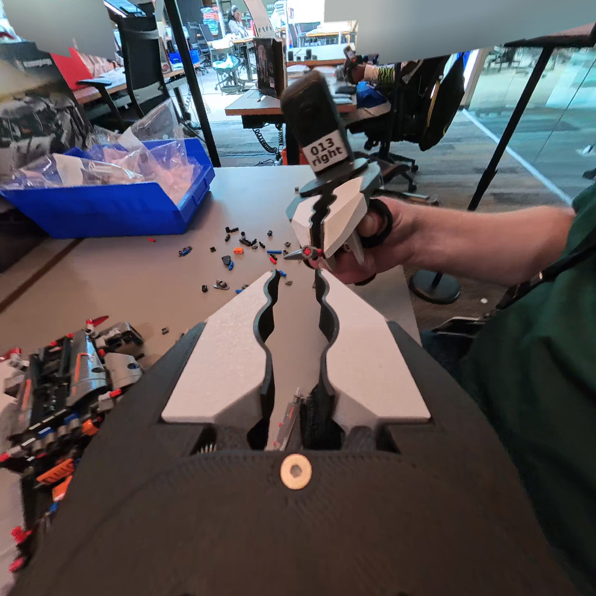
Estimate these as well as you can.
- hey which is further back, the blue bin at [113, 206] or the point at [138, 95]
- I think the point at [138, 95].
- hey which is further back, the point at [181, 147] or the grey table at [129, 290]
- I think the point at [181, 147].
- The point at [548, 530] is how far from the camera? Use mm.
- Depth: 170 mm.
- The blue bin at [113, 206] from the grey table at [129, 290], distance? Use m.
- It comes to 0.160 m.
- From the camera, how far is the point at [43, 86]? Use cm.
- 48.1 cm.
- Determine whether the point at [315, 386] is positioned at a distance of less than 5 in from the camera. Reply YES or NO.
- NO.
